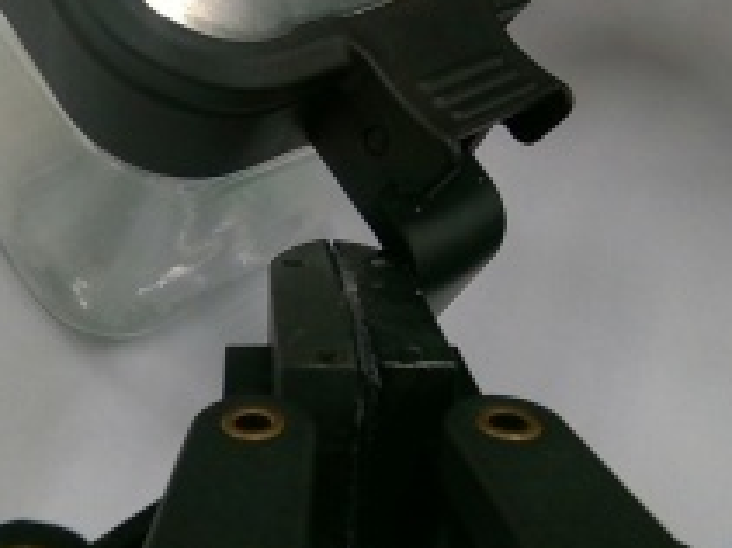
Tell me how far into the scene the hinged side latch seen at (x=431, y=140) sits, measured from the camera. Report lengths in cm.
8.5 centimetres

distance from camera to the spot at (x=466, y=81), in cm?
8.9 centimetres

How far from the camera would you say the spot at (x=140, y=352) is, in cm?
14.9 centimetres

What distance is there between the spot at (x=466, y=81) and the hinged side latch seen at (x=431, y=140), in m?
0.010 metres

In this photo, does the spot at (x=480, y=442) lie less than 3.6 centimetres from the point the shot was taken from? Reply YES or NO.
NO

